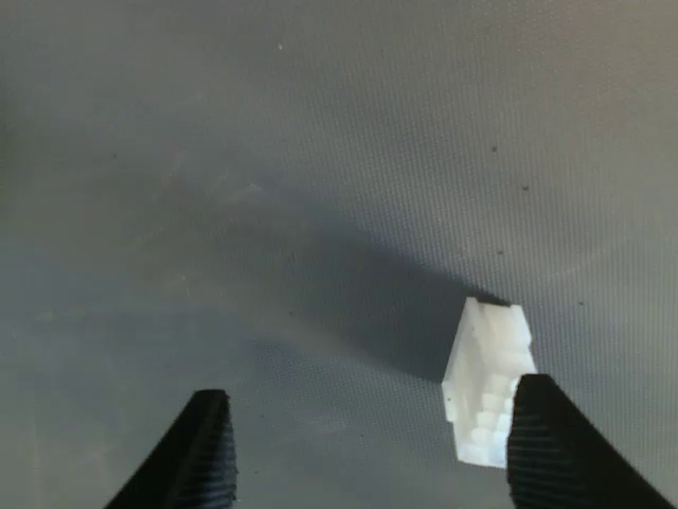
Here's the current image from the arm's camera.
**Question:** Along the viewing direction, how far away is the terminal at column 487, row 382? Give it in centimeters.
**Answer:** 12.1 centimeters.

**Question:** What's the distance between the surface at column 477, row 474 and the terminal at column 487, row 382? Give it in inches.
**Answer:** 2.0 inches.

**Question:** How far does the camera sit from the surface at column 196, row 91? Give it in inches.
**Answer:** 4.8 inches.

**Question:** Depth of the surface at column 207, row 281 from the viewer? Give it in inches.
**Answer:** 5.6 inches.

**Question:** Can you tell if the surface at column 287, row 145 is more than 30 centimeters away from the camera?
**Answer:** No.

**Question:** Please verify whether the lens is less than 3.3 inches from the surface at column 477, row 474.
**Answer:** No.

